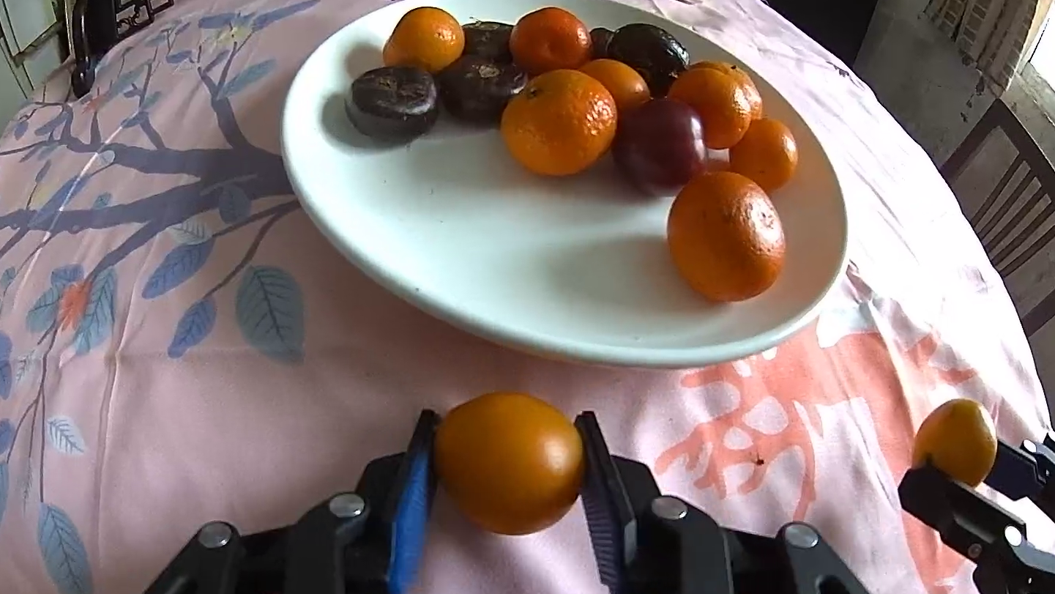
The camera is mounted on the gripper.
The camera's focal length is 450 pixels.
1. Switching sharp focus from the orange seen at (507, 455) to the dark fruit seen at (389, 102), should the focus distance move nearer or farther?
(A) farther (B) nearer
(A) farther
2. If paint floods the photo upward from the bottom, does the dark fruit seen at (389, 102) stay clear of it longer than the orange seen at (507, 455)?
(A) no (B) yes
(B) yes
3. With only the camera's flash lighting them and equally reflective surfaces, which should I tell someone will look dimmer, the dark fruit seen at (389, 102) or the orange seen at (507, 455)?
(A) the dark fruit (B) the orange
(A) the dark fruit
